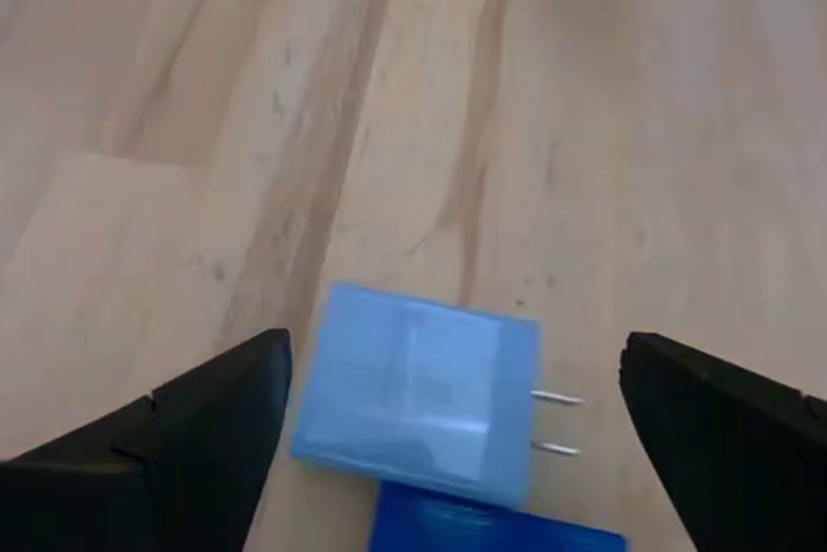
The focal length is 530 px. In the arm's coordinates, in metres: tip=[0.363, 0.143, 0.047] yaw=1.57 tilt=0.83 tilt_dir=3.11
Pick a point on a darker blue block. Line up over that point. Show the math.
Darker blue block: pixel (498, 523)
Spot straight below the gripper: (443, 371)
Gap right in the image ≈ 0.014 m
Gap up in the image ≈ -0.032 m
Image right, in the arm's axes = (cos(yaw), sin(yaw)) = (cos(1.57), sin(1.57)) = (0.001, 1.000)
Image up, in the arm's axes = (-sin(yaw), cos(yaw)) = (-1.000, 0.001)
Move = gap right × image right + gap up × image up = 0.014 × (0.001, 1.000) + (-0.032) × (-1.000, 0.001) = (0.032, 0.014) m
New position = tip + move = (0.363, 0.143) + (0.032, 0.014) = (0.395, 0.157) m
Distance to move = √(0.032² + 0.014²) = 0.035 m
Lined up already (within 0.02 m)? 0.035 ≥ 0.02, so no
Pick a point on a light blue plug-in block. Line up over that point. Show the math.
Light blue plug-in block: pixel (424, 391)
Spot straight below the gripper: (443, 371)
Gap right in the image ≈ -0.004 m
Gap up in the image ≈ -0.005 m
Image right, in the arm's axes = (cos(yaw), sin(yaw)) = (cos(1.57), sin(1.57)) = (0.001, 1.000)
Image up, in the arm's axes = (-sin(yaw), cos(yaw)) = (-1.000, 0.001)
Move = gap right × image right + gap up × image up = -0.004 × (0.001, 1.000) + (-0.005) × (-1.000, 0.001) = (0.005, -0.004) m
New position = tip + move = (0.363, 0.143) + (0.005, -0.004) = (0.368, 0.139) m
Distance to move = √(0.005² + (-0.004)²) = 0.006 m
Lined up already (within 0.02 m)? 0.006 < 0.02, so yes
